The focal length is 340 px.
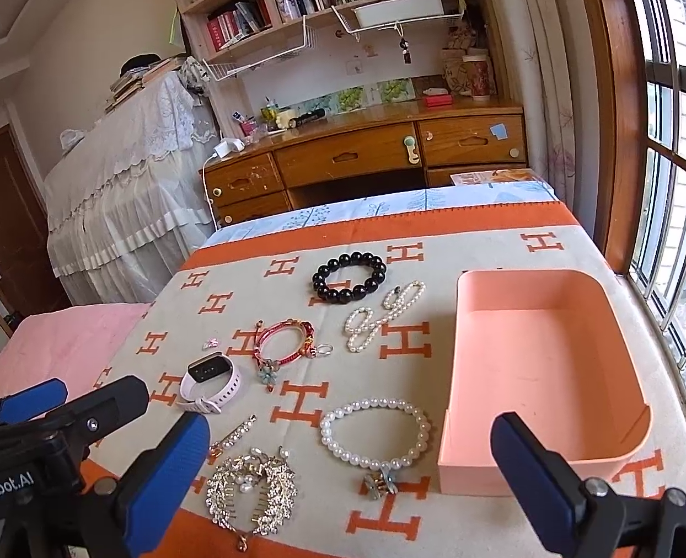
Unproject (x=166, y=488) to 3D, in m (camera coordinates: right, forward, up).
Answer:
(-0.047, 0.066, -0.053)

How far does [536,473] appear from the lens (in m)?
0.067

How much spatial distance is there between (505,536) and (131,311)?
3.266ft

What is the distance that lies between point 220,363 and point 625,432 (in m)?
0.357

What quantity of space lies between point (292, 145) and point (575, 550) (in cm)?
120.0

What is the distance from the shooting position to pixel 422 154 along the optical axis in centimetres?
100.1

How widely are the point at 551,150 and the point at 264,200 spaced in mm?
1015

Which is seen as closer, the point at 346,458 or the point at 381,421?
the point at 346,458

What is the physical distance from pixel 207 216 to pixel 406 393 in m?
1.366

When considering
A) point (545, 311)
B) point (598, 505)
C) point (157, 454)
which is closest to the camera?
point (598, 505)

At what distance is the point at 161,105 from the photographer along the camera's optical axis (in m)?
1.182

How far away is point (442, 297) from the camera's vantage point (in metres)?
0.332

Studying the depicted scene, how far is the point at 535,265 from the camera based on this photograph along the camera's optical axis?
331 millimetres

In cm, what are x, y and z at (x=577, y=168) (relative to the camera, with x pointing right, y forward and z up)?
(71.1, 81.8, 36.5)

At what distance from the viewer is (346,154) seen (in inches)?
42.10

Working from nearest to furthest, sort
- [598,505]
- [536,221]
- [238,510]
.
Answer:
[598,505]
[238,510]
[536,221]

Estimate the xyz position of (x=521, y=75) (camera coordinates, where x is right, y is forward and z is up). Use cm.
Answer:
(50.8, 75.2, 60.9)

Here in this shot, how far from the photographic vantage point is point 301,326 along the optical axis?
34.5 centimetres

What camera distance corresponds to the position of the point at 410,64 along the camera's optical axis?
1.266 m

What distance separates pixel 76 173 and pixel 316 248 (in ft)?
6.272

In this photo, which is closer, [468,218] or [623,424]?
[623,424]

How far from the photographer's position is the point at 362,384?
26.9 centimetres

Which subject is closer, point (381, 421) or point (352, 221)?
point (381, 421)
